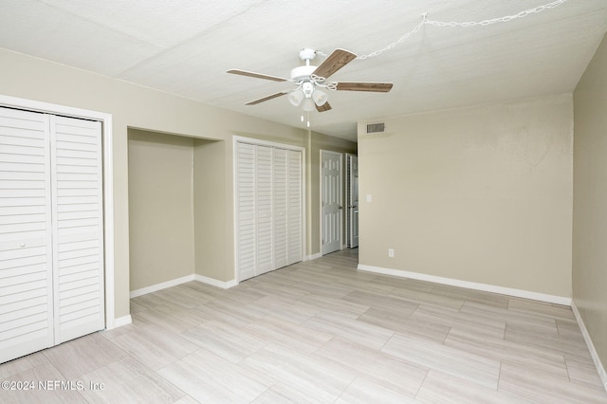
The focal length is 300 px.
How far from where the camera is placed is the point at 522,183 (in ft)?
12.0

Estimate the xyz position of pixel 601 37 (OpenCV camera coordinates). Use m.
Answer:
(2.05, -1.13, 2.08)

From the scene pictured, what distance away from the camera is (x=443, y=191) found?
417 centimetres

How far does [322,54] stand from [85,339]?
318 cm

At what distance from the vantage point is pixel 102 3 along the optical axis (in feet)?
5.64

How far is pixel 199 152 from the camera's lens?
432 centimetres

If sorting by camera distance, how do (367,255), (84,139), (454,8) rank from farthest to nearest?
(367,255), (84,139), (454,8)

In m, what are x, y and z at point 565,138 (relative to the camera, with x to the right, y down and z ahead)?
(2.94, -0.71, 3.40)

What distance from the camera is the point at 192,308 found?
3.41 metres

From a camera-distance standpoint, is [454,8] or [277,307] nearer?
[454,8]

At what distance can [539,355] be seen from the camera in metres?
2.42

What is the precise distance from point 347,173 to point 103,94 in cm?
476

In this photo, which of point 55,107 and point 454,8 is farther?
point 55,107

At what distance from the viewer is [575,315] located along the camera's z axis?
123 inches

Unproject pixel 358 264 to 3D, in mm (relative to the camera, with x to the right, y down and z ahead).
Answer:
(947, 1079, 5254)

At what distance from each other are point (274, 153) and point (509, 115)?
10.5ft

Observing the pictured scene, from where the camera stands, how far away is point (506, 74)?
281cm

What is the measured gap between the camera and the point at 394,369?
2248 millimetres

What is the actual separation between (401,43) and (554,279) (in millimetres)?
3271

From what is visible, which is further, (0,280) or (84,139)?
(84,139)

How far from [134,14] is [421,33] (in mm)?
1843

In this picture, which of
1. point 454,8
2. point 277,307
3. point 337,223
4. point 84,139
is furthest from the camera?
point 337,223

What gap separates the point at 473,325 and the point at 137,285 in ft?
12.6
